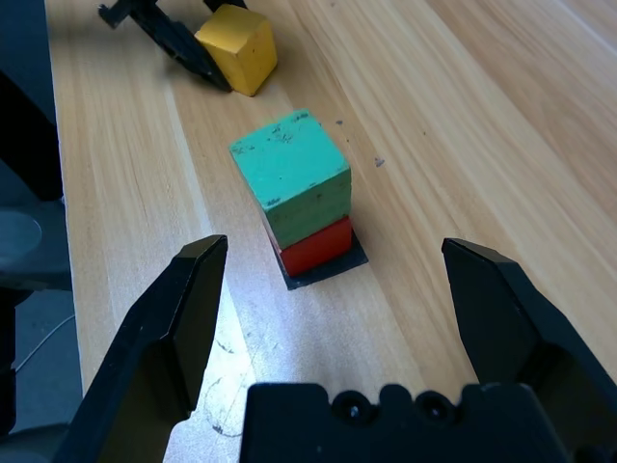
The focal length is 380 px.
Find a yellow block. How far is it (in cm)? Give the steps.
Position in the image: (236, 36)
Opposite edges: (218, 64), (270, 26)
Span in the image = sqrt((270 - 218)^2 + (64 - 26)^2) = 64 px
True span ≈ 4.6 cm
Depth = focal length * true span / span in the image = 380 * 4.6 / 64 = 27.3 cm
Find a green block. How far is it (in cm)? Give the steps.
Position in the image: (296, 173)
Opposite edges: (272, 124), (324, 225)
Span in the image = sqrt((324 - 272)^2 + (225 - 124)^2) = 114 px
True span ≈ 5.4 cm
Depth = focal length * true span / span in the image = 380 * 5.4 / 114 = 18.0 cm
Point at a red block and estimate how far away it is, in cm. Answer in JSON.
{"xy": [331, 241], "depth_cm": 20.5}
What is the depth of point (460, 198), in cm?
22.7
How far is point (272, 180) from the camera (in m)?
0.164
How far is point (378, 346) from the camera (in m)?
0.195
